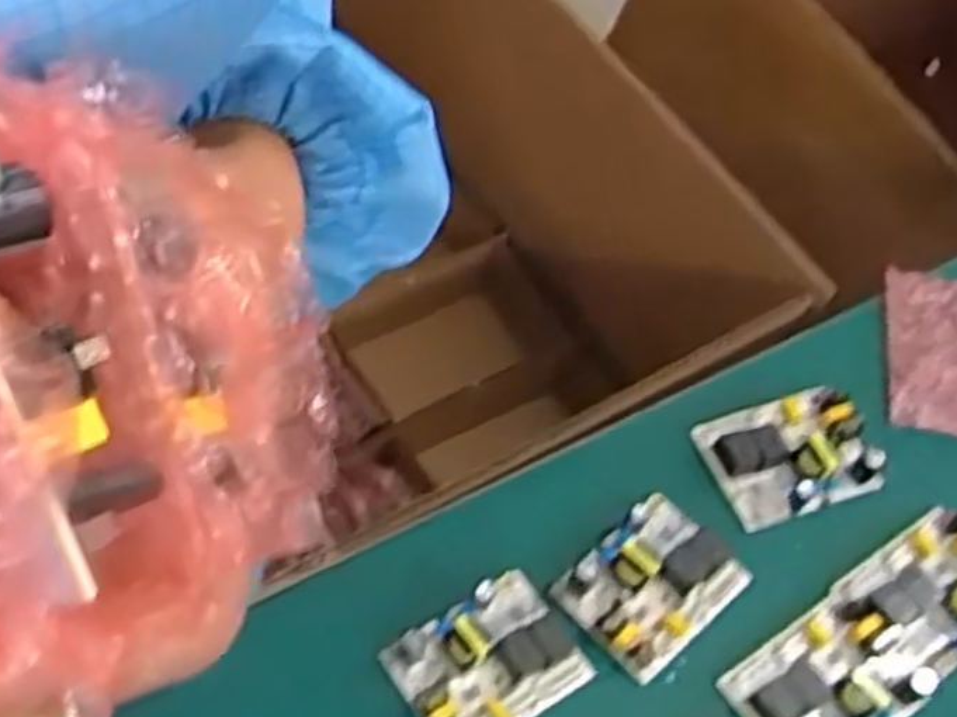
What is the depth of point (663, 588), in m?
0.501
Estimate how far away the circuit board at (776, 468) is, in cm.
55.4
